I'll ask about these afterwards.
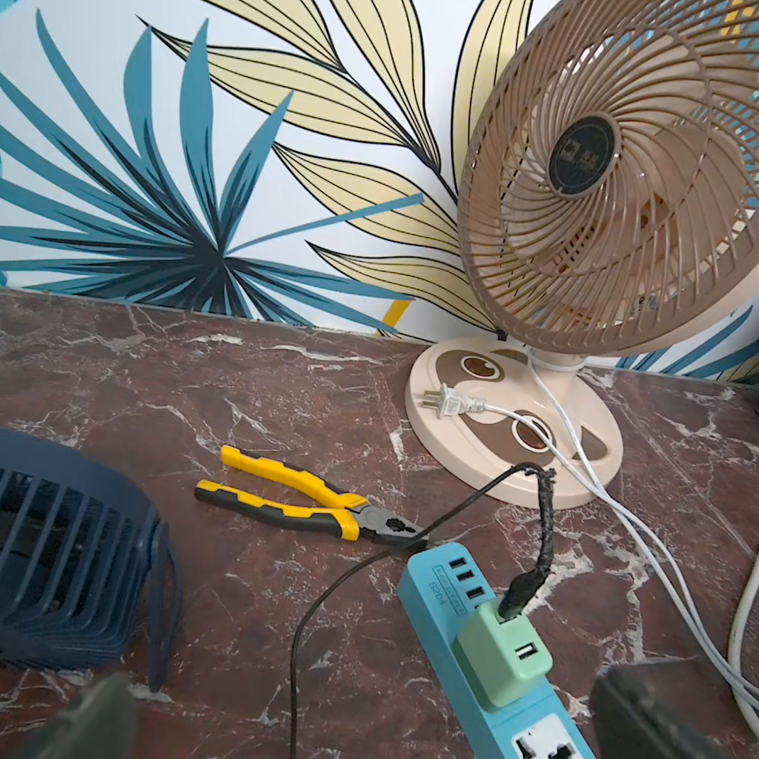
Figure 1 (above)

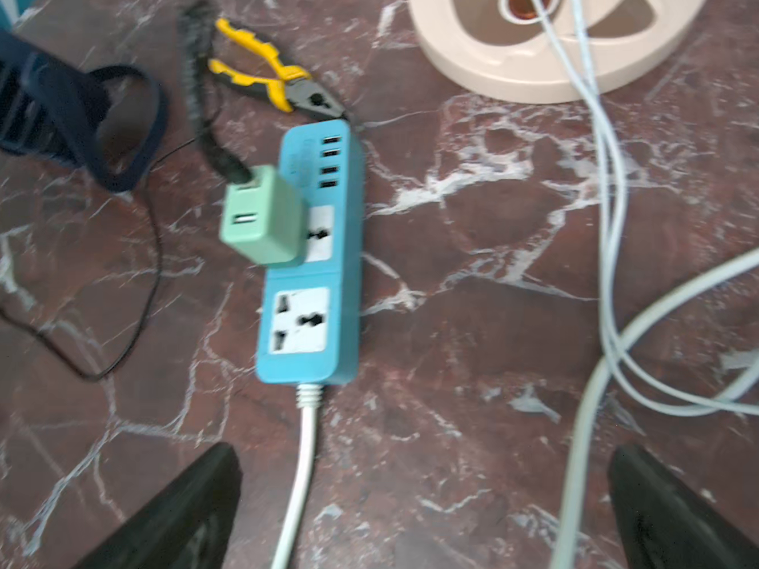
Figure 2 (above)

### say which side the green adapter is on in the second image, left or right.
left

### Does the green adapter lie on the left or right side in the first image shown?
right

